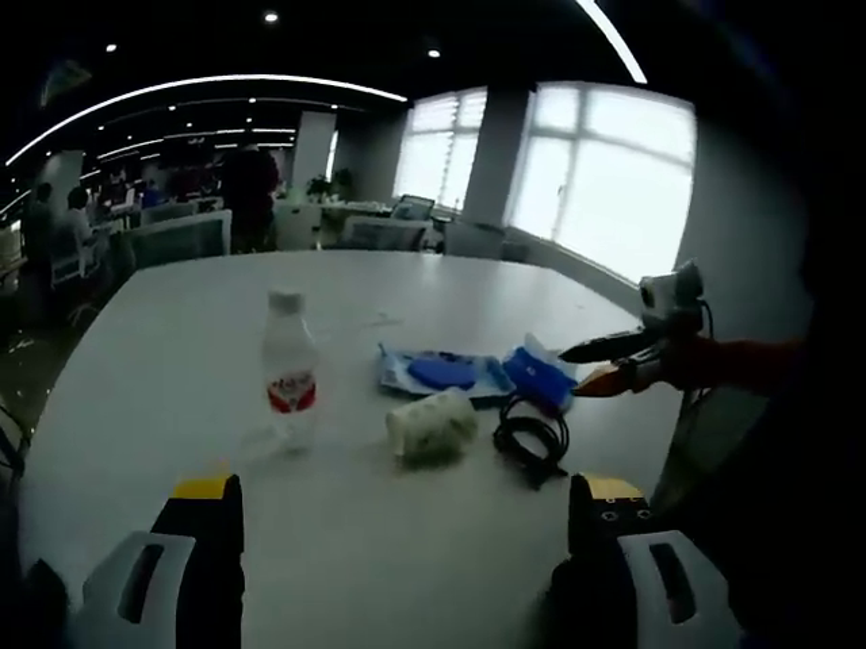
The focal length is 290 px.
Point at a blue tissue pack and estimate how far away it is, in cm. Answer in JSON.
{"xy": [541, 379], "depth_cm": 45.9}
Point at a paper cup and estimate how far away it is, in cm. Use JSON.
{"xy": [430, 422], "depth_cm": 29.4}
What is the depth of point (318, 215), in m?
3.02
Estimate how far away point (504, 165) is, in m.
2.67
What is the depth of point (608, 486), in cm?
8.2
